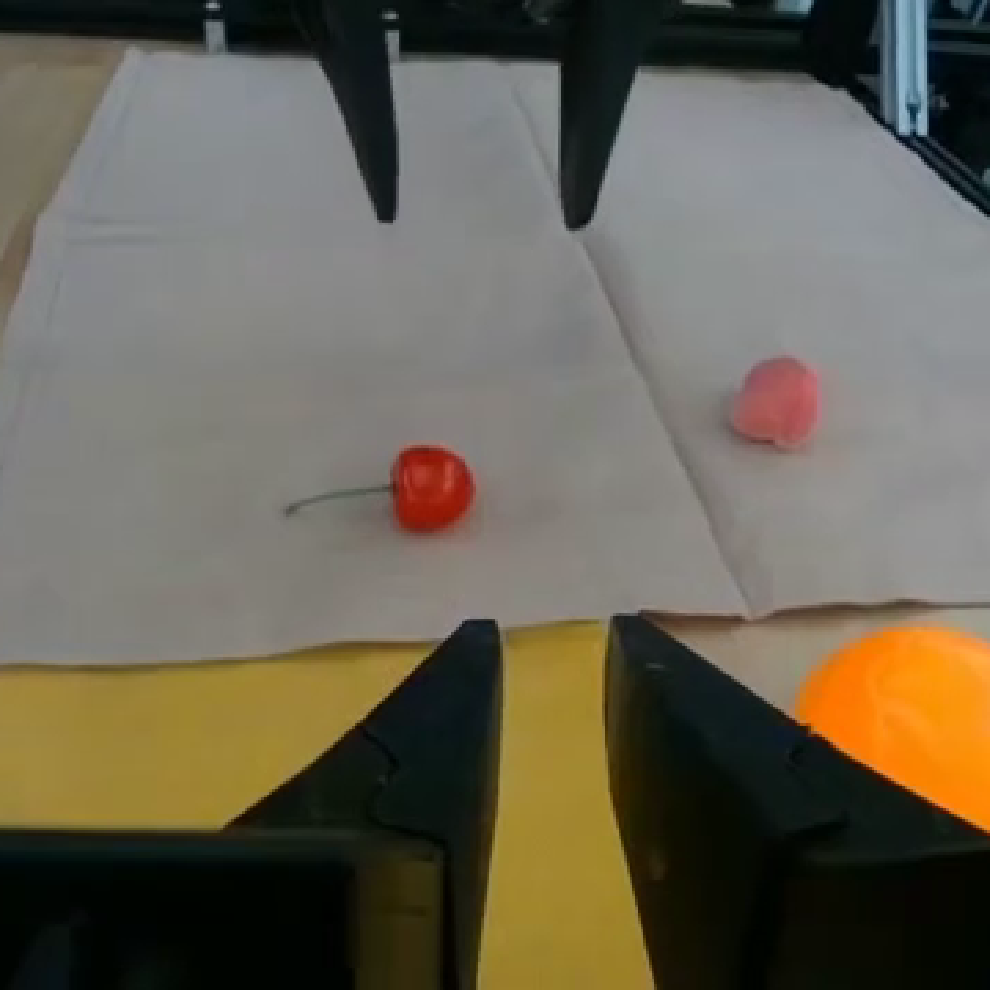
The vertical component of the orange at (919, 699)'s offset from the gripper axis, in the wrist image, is 4.5 cm down.
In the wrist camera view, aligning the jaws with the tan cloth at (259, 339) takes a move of 8.9 cm to the left and 0.1 cm up.
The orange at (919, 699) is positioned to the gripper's right.
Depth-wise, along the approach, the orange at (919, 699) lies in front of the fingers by 6.2 cm.
